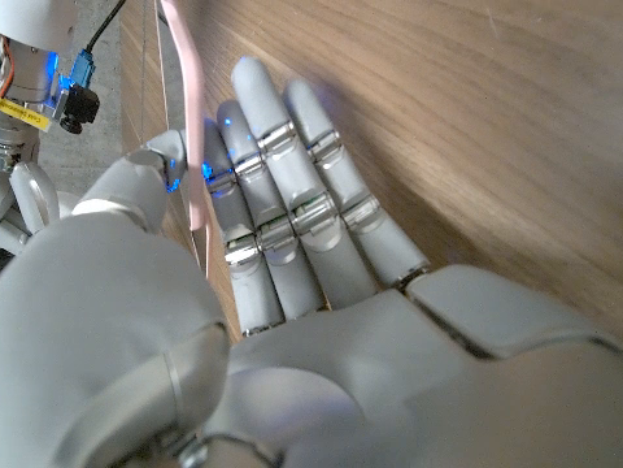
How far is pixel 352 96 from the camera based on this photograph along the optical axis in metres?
0.20

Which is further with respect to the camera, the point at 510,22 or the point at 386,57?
the point at 386,57

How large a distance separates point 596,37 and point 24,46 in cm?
35.4

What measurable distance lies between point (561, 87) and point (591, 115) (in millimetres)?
14

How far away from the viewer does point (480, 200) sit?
0.506ft

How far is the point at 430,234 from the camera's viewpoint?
0.564 feet

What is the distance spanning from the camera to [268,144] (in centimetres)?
10.5

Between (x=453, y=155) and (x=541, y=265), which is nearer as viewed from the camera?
(x=541, y=265)

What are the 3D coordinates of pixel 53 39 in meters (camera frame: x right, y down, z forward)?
(-0.220, -0.153, 0.219)

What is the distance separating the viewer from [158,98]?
49.8 centimetres

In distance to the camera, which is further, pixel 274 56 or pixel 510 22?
pixel 274 56

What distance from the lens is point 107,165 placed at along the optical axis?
0.79 metres

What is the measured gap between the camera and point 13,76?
20.6 cm

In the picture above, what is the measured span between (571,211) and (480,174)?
0.04 metres

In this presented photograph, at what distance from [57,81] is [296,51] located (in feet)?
0.74

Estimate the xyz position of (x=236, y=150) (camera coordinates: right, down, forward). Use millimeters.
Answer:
(-29, -30, 110)

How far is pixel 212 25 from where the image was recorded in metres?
0.33

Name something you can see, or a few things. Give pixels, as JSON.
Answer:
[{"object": "compact mirror", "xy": [191, 155]}]
